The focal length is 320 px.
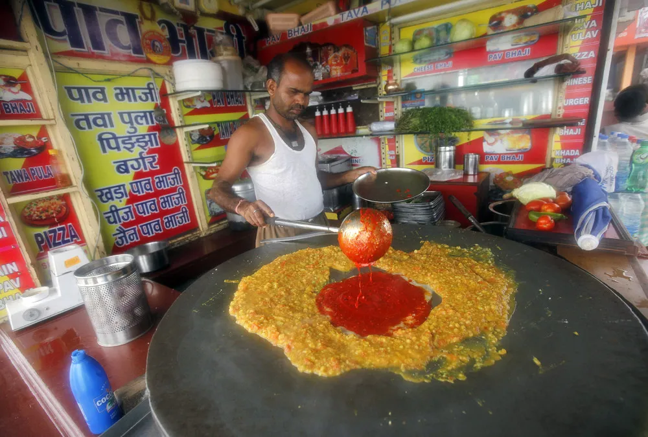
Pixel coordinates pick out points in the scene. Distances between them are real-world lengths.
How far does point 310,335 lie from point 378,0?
346 centimetres

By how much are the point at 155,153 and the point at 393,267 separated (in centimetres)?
308

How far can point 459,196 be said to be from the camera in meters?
3.22

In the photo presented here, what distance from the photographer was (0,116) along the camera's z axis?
246 centimetres

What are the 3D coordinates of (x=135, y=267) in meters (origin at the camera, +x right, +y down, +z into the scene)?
(-1.00, 0.26, 1.72)

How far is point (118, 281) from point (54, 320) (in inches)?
35.2

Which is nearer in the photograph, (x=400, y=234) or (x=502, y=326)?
(x=502, y=326)

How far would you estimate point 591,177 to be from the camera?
8.34ft

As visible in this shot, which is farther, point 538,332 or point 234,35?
point 234,35

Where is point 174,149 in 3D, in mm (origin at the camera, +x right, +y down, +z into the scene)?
(-1717, -797, 3729)

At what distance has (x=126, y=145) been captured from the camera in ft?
10.8

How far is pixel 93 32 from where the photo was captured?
9.78 feet

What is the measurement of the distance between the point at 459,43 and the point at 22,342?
4.03 metres

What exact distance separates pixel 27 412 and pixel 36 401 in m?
0.06

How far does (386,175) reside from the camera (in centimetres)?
233

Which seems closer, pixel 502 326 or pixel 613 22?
pixel 502 326

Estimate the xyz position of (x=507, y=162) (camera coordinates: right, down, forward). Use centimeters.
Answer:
(193, -60, 343)

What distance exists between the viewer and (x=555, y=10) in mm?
2783

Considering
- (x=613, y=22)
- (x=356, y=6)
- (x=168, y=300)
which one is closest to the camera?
(x=168, y=300)

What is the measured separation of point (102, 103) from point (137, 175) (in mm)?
728

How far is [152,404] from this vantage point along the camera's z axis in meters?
0.87

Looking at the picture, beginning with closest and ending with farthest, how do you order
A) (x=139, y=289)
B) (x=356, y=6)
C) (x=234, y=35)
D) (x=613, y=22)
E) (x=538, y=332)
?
(x=538, y=332)
(x=139, y=289)
(x=613, y=22)
(x=356, y=6)
(x=234, y=35)

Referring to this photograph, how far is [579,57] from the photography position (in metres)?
2.88
